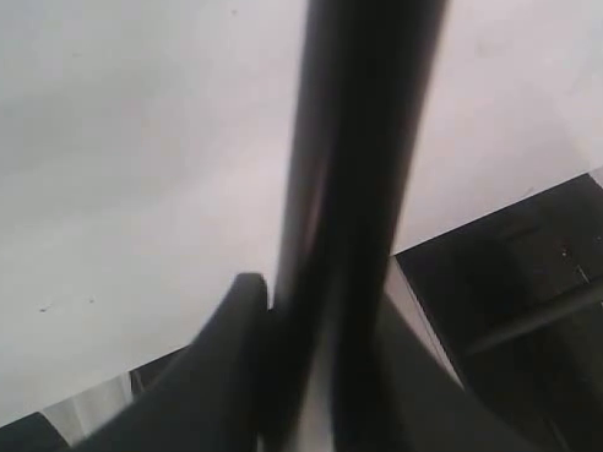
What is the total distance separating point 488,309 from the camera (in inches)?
97.84

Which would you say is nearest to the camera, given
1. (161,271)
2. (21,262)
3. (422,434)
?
(422,434)

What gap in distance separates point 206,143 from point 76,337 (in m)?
0.157

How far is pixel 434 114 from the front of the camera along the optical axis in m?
0.253

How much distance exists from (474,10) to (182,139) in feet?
0.325

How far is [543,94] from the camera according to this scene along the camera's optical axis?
29.8 centimetres

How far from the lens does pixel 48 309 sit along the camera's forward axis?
24.7 centimetres

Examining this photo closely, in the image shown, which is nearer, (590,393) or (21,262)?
(21,262)

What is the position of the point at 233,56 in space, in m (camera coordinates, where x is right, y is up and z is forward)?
(-0.017, 0.042, 0.150)

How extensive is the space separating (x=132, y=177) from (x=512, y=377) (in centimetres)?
254.7

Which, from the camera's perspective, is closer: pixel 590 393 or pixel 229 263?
pixel 229 263

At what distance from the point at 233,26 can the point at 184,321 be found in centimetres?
24.6

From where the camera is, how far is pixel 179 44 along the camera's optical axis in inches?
5.39

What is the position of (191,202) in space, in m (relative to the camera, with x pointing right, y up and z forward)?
(-0.039, 0.008, 0.216)

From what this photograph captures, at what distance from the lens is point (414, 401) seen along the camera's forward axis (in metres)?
0.078

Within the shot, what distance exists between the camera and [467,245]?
252.4 centimetres

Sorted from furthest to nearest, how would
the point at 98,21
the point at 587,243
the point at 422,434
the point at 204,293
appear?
the point at 587,243 → the point at 204,293 → the point at 98,21 → the point at 422,434

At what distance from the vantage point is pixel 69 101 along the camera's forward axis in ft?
0.455

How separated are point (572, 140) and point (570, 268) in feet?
7.523

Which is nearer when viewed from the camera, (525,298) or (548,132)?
(548,132)

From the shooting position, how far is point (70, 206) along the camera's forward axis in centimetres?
18.1

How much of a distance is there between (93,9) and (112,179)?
0.068 meters

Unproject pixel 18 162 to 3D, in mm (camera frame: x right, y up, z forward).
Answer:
(-70, 16, 151)
